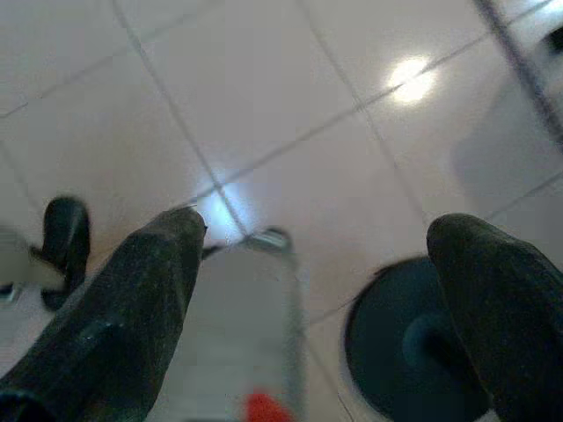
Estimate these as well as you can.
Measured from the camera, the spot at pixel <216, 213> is 25.3 in away.
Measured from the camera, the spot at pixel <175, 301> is 3.0 in away.
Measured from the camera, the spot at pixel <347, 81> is 26.2 in away.
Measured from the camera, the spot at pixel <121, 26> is 24.6 in away.
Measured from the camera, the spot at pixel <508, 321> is 2.7 in away.
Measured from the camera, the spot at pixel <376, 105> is 26.4 in away.
